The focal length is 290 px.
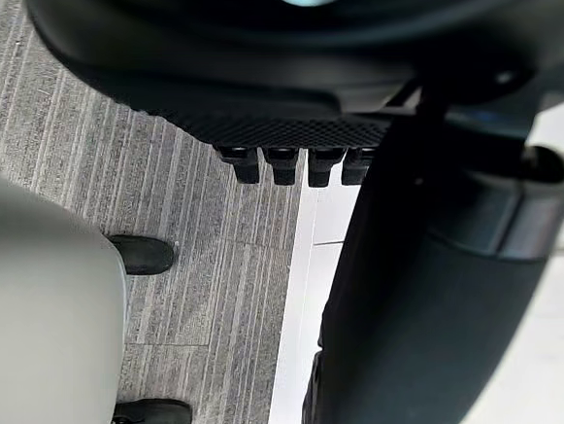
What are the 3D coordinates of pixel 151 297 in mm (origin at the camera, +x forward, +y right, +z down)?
(533, -235, 155)

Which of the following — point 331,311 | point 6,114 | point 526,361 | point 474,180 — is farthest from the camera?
point 6,114

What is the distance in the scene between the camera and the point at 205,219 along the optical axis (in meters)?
0.581

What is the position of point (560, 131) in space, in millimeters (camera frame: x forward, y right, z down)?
(210, 212, -61)

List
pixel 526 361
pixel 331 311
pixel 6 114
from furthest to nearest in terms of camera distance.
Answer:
1. pixel 6 114
2. pixel 526 361
3. pixel 331 311

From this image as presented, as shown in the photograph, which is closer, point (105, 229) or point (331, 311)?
point (331, 311)

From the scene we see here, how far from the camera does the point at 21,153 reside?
19.75 inches

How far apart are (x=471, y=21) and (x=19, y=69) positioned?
693mm

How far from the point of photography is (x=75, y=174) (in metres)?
0.522

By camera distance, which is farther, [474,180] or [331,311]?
[331,311]

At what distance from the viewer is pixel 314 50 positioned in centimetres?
4.2

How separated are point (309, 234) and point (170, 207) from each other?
0.890 feet

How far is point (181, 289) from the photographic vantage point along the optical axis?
551 mm

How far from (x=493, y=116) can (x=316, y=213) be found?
0.525m

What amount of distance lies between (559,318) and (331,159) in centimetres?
21.1

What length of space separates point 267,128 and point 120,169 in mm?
549

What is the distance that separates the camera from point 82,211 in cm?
51.9

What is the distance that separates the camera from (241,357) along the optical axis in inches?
22.53

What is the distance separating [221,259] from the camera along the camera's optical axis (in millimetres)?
583

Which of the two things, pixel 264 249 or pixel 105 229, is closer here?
pixel 105 229

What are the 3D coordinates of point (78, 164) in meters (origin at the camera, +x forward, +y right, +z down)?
(0.525, -0.347, -0.079)

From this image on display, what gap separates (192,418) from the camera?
20.74 inches

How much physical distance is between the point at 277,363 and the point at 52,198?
1.673 feet
